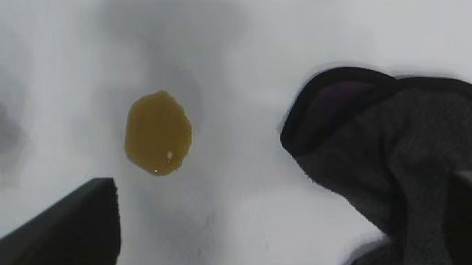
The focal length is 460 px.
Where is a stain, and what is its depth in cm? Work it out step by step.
Pixel: (158, 131)
Edges: (158, 91), (158, 175)
Size in the image = 175 - 91 = 84 px
Physical size ≈ 5.4 cm
Depth = focal length * physical size / size in the image = 460 * 5.4 / 84 = 29.6 cm
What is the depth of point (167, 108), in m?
0.303
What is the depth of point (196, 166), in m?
0.298
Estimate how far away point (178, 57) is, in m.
0.309
